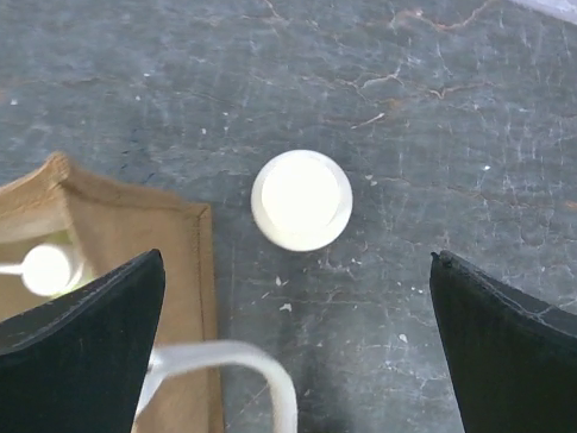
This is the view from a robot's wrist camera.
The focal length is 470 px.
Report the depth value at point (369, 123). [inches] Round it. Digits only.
17
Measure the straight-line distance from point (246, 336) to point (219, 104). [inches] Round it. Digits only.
9
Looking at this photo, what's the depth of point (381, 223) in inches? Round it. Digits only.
17
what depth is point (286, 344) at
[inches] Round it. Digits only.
17
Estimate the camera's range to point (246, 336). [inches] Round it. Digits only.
17
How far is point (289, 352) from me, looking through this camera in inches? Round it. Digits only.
17
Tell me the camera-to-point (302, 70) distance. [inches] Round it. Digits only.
17
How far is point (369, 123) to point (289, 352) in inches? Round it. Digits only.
9
